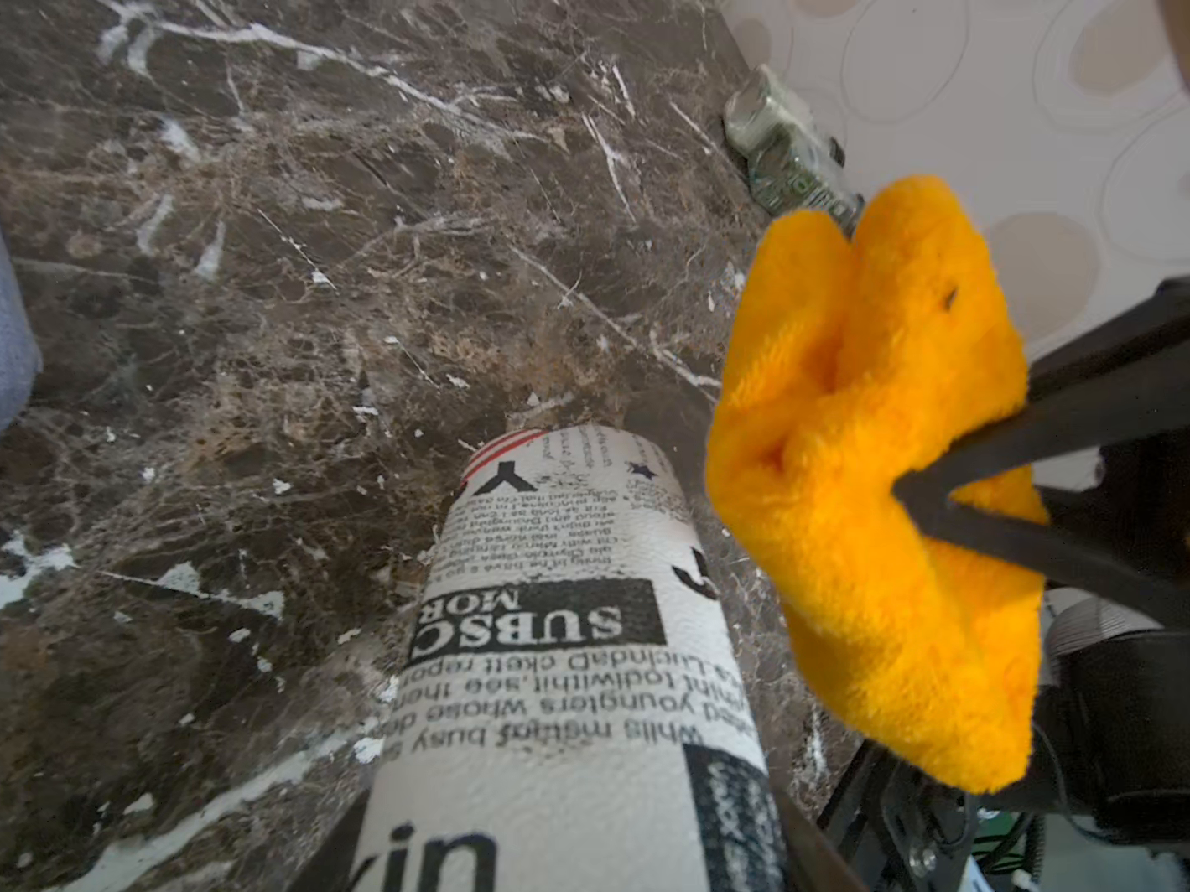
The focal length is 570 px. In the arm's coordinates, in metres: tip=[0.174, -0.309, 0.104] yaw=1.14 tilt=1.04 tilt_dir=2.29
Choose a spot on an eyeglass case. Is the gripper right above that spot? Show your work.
Eyeglass case: at (554, 697)
Where the gripper would land: (380, 804)
Offset right in the image ≈ -0.015 m, after correcting for the viewing angle (in raw pixels, the point is right of the landing spot)
Offset up in the image ≈ 0.016 m
Image right, in the arm's axes = (cos(yaw), sin(yaw)) = (cos(1.14), sin(1.14)) = (0.418, 0.909)
Image up, in the arm's axes = (-sin(yaw), cos(yaw)) = (-0.909, 0.418)
Move = offset right × image right + offset up × image up = -0.015 × (0.418, 0.909) + 0.016 × (-0.909, 0.418) = (-0.021, -0.007) m
Target = tip + move = (0.174, -0.309) + (-0.021, -0.007) = (0.153, -0.316) m
Distance to move = √((-0.021)² + (-0.007)²) = 0.022 m
Lined up (within 0.02 m)? 0.022 ≥ 0.02, so no
